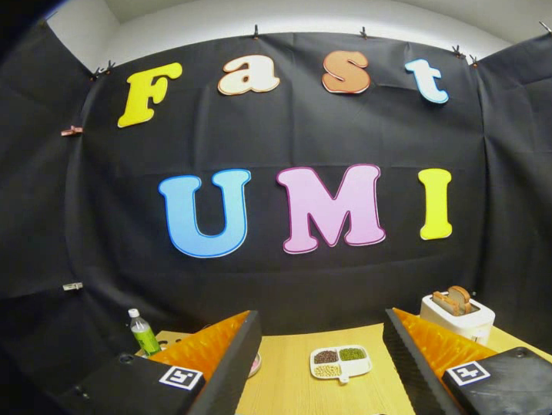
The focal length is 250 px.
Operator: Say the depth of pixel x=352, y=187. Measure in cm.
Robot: 74.8 cm from the camera.
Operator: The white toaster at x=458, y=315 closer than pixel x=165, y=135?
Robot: yes
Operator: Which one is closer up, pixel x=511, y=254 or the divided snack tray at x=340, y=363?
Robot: Pretty sure it's the divided snack tray at x=340, y=363.
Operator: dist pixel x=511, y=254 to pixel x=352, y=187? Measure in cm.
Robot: That's roughly 70.0 cm.
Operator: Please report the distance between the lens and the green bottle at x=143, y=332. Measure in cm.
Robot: 54.5 cm or so.
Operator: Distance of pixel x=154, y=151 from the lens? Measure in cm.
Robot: 77.4 cm from the camera.
